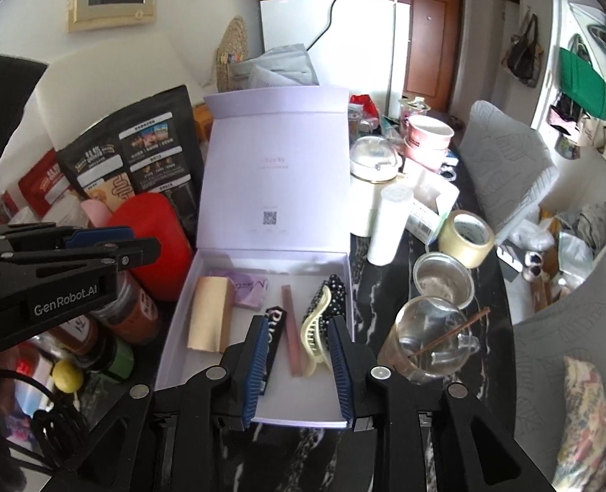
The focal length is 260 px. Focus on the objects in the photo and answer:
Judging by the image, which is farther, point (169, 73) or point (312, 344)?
point (169, 73)

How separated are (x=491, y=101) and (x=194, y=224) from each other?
10.226 ft

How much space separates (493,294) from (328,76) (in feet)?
2.784

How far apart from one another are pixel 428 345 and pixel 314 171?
0.279 m

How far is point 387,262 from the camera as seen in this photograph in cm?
40.9

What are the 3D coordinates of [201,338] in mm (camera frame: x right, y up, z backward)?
(-127, -115, -292)

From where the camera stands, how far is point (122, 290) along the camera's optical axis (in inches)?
10.33

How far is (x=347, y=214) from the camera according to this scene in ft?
1.172

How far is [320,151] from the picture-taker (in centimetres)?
36.9

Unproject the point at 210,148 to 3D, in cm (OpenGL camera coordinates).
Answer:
(-14.9, 16.0, -38.4)

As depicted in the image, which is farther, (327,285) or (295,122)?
(295,122)

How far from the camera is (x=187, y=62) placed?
0.502m

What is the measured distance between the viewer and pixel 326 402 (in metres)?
0.273

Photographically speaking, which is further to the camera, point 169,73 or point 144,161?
point 169,73

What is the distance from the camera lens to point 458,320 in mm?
232

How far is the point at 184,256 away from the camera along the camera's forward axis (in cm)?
34.8

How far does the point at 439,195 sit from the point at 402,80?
2.092ft
